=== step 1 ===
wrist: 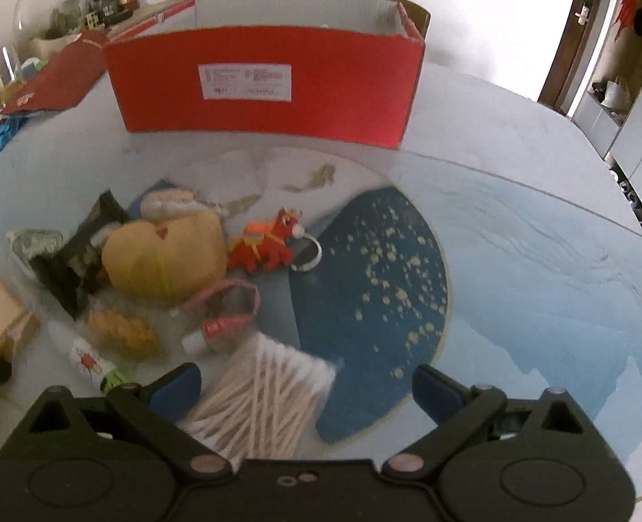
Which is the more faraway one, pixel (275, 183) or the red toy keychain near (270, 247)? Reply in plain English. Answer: Seen from the camera, of pixel (275, 183) and the red toy keychain near (270, 247) the further one is pixel (275, 183).
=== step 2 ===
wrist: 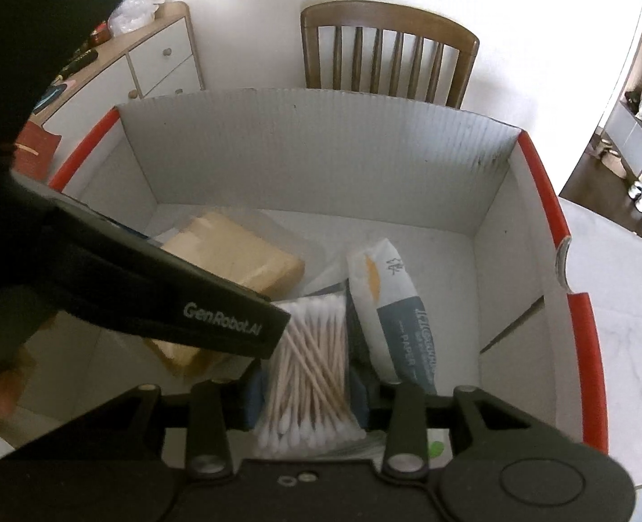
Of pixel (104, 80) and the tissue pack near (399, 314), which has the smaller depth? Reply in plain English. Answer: Of pixel (104, 80) and the tissue pack near (399, 314), the lower depth value goes to the tissue pack near (399, 314).
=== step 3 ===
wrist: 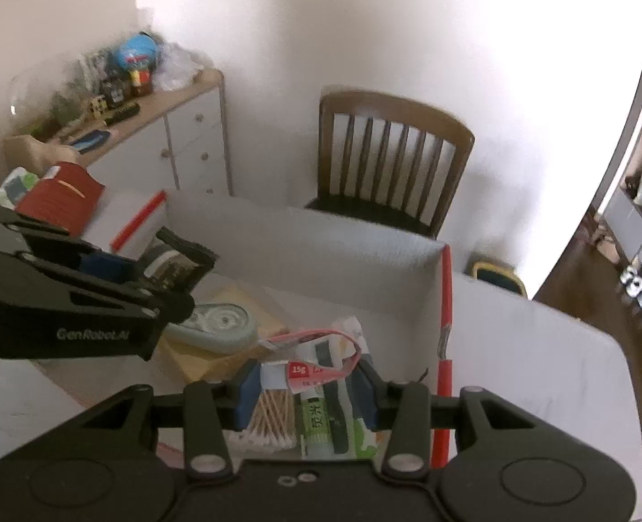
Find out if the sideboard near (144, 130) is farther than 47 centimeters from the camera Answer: Yes
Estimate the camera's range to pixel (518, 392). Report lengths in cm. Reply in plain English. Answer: The estimated depth of pixel (518, 392) from the camera is 28.5 centimeters.
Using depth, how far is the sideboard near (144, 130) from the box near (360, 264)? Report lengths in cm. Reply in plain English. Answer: Going straight from the sideboard near (144, 130) to the box near (360, 264) covers 67.0 centimeters.
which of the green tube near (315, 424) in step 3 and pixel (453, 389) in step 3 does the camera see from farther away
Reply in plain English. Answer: Looking at the green tube near (315, 424) in step 3 and pixel (453, 389) in step 3, the one further back is pixel (453, 389) in step 3.
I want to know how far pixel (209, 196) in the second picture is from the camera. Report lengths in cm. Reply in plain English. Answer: Measured from the camera, pixel (209, 196) in the second picture is 26.0 centimeters away.
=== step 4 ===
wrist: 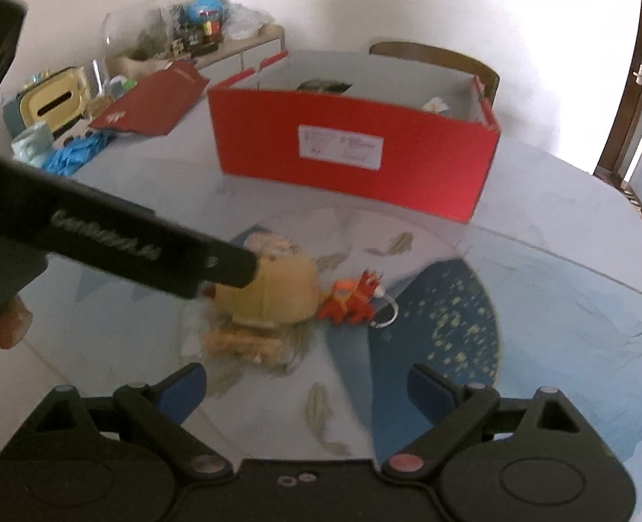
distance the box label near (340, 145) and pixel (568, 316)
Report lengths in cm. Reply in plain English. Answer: The direct distance between the box label near (340, 145) and pixel (568, 316) works out to 26.3 centimeters.
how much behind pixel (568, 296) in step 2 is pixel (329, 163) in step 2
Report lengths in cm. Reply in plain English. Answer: Taking pixel (568, 296) in step 2 as the reference, pixel (329, 163) in step 2 is farther away by 10.7 centimeters.
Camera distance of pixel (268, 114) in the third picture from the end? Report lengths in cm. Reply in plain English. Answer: From the lens, pixel (268, 114) in the third picture from the end is about 19.4 centimeters away.
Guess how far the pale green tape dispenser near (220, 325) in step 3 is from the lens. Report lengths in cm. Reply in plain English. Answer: The depth at the pale green tape dispenser near (220, 325) in step 3 is 25.8 centimeters.
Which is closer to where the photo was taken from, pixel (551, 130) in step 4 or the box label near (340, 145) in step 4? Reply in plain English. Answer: Depth-wise, of pixel (551, 130) in step 4 and the box label near (340, 145) in step 4, the nearer is the box label near (340, 145) in step 4.
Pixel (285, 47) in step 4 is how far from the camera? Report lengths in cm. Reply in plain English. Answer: Pixel (285, 47) in step 4 sits 111.3 centimeters from the camera.
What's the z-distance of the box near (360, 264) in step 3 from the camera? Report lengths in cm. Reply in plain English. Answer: Measured from the camera, the box near (360, 264) in step 3 is 30.8 centimeters away.
